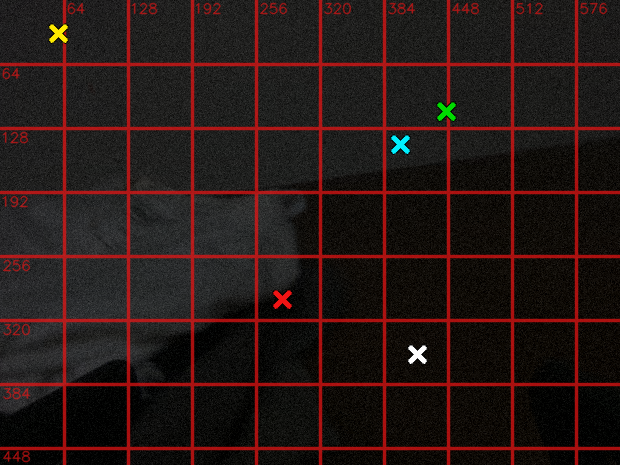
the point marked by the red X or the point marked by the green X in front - The point marked by the red X
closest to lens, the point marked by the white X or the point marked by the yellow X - The point marked by the white X
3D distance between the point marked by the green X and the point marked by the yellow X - 50.4 cm
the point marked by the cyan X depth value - 61.5 cm
